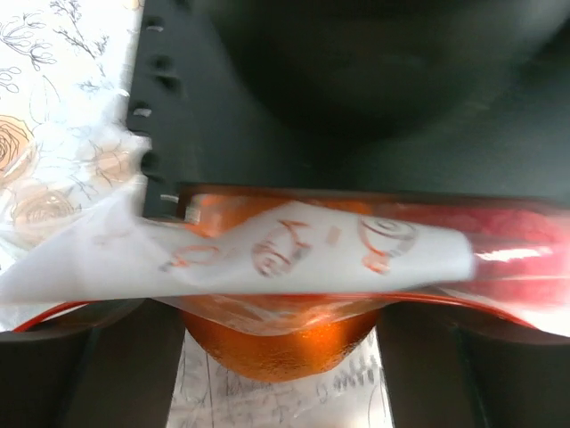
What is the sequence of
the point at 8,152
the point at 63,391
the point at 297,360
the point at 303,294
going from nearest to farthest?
the point at 63,391 → the point at 303,294 → the point at 297,360 → the point at 8,152

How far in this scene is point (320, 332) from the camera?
10.8 cm

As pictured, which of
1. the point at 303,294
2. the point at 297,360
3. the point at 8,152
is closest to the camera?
the point at 303,294

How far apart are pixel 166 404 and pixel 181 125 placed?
0.298 feet

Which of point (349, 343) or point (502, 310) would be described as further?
point (349, 343)

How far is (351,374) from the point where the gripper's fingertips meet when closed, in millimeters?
63

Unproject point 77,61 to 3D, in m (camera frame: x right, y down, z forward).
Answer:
(-0.106, -0.079, 0.176)

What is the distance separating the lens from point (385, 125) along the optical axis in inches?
2.09

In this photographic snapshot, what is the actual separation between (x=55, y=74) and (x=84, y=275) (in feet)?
0.486

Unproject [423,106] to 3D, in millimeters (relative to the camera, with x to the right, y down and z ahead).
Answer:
(20, -16, 51)

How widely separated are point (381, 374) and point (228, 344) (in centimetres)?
8.6

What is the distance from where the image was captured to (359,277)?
73 mm

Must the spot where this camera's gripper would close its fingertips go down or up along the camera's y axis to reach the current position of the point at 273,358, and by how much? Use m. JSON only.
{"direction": "down", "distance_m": 0.026}

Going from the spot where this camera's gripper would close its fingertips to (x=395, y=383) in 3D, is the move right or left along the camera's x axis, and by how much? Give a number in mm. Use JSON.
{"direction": "right", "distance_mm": 37}

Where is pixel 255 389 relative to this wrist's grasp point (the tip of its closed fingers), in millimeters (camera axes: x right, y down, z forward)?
(-12, 57, 5)

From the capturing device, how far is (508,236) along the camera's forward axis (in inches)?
3.09

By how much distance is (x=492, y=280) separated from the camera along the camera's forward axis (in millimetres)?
82

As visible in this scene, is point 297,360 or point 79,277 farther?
point 297,360

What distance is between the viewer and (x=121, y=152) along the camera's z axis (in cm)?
16.9

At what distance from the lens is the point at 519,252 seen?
0.080m

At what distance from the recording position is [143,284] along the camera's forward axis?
0.074 meters

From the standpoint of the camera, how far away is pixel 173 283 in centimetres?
7.4

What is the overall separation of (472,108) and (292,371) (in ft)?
0.312

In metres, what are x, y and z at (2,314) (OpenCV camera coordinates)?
(-0.123, 0.042, 0.150)

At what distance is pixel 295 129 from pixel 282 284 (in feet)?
0.104

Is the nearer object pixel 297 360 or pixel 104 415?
pixel 104 415

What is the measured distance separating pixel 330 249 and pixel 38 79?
182 millimetres
